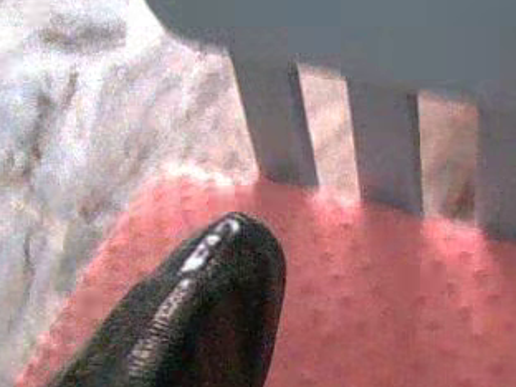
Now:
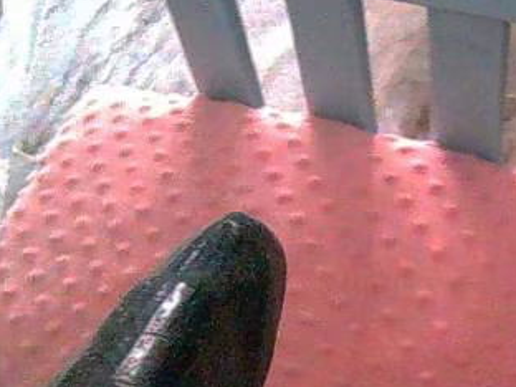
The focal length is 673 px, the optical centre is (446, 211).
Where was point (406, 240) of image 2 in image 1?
[448, 322]
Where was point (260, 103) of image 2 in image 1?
[316, 185]
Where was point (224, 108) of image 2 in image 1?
[281, 188]
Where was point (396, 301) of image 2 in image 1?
[437, 381]
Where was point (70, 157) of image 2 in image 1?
[139, 230]
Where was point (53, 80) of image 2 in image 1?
[116, 152]
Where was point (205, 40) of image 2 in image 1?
[271, 127]
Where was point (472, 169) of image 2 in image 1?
[514, 258]
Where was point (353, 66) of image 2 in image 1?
[405, 157]
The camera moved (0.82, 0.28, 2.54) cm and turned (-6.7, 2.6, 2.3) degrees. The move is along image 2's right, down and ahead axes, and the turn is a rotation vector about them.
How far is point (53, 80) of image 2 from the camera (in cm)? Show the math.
In image 1: (116, 152)
Lens distortion: small
Without the rotation = (116, 152) rotated by (6.7, -2.6, -2.3) degrees = (68, 84)
Disparity in x = 68 − 53 = 15 px
Pixels from centre = 68 − 446 = -378 px
Depth = (focal length × move right − pixels from centre × move ahead) / disparity = (673 × 0.82 − (-378) × 2.54) / 15 = (551.86 − (-960.12)) / 15 = 1511.98 / 15 = 100.8 cm
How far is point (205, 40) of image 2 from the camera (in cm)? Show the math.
In image 1: (271, 127)
Lens distortion: small
Without the rotation = (271, 127) rotated by (6.7, -2.6, -2.3) degrees = (229, 52)
Disparity in x = 229 − 205 = 24 px
Pixels from centre = 229 − 446 = -217 px
Depth = (focal length × move right − pixels from centre × move ahead) / disparity = (673 × 0.82 − (-217) × 2.54) / 24 = (551.86 − (-551.18)) / 24 = 1103.04 / 24 = 46.0 cm
